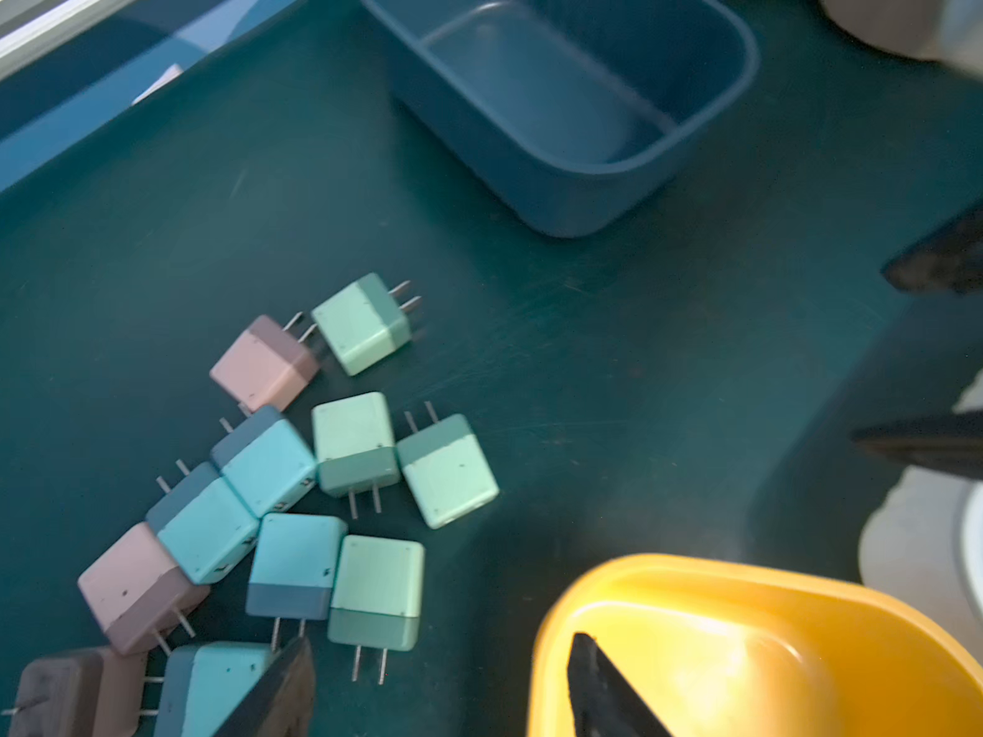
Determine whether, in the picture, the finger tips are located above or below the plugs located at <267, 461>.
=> The finger tips appear below the plugs located at <267, 461> in the picture.
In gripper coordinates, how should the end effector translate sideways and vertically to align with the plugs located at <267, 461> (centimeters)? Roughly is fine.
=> Shift 9 cm to the left and 3 cm down.
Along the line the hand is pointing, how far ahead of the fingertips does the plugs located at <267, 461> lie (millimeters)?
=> 113 mm ahead.
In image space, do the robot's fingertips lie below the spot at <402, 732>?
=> No.
